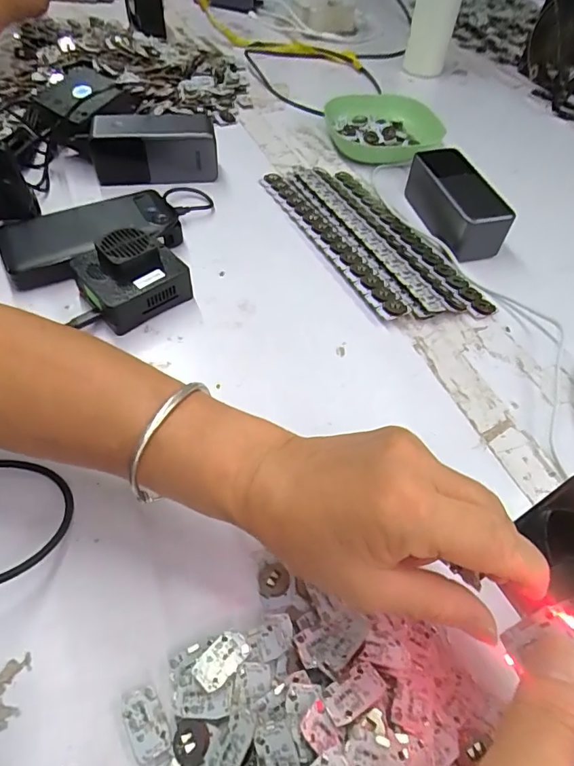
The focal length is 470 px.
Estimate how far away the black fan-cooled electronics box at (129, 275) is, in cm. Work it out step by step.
Edges: (73, 276), (191, 277)
Physical size ≈ 10.0 cm
Apparent size = sqrt((191 - 73)^2 + (277 - 276)^2) = 118 px
Distance = focal length * physical size / apparent size = 470 * 10.0 / 118 = 39.8 cm
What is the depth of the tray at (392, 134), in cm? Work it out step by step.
Edges: (327, 131), (445, 128)
Physical size ≈ 15.7 cm
Apparent size = sqrt((445 - 327)^2 + (131 - 128)^2) = 118 px
Distance = focal length * physical size / apparent size = 470 * 15.7 / 118 = 62.5 cm
